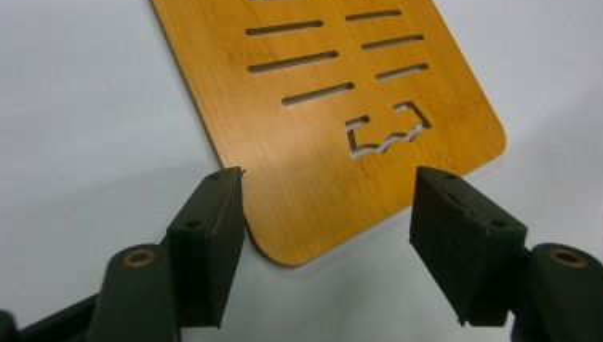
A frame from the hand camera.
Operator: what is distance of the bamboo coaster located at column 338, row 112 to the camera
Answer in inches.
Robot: 5.4
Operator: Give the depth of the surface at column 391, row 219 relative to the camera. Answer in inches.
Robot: 5.4
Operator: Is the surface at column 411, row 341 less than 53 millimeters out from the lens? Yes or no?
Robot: No.
